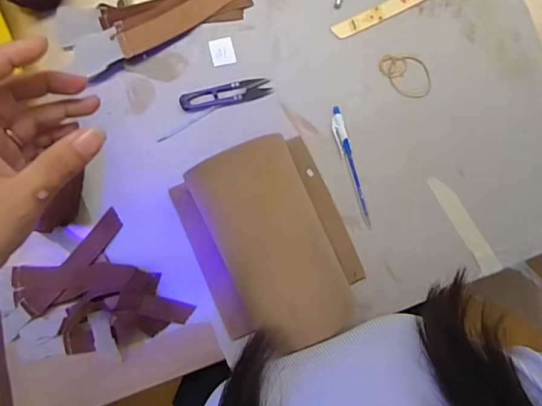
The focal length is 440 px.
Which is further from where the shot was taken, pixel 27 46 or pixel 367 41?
pixel 367 41

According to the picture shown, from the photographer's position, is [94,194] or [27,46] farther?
[94,194]

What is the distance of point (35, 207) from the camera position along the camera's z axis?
0.788 ft

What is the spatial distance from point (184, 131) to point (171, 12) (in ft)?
0.425

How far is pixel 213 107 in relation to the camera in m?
0.495

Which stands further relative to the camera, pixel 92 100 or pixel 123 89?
pixel 123 89

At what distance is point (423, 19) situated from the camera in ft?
1.603

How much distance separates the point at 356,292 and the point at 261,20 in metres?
0.323

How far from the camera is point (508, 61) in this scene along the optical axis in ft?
1.583

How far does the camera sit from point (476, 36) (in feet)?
1.596

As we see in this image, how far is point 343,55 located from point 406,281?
0.263 metres

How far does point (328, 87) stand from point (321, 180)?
0.105 m

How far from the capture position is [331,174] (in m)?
0.495

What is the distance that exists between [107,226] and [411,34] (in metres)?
0.402

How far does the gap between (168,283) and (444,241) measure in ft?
1.032

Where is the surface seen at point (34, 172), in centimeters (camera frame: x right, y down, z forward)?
(-12.7, -1.6, 23.8)

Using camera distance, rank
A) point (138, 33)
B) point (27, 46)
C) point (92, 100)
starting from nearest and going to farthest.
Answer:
point (27, 46)
point (92, 100)
point (138, 33)

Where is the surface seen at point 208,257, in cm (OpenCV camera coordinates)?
(-7.0, 6.1, 49.6)

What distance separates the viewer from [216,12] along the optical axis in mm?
492

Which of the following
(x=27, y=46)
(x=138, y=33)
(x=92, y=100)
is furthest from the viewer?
(x=138, y=33)

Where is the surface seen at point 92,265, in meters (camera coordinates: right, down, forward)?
(-0.202, 0.071, 0.500)

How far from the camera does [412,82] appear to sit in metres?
0.492

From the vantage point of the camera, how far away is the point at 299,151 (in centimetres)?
48.9
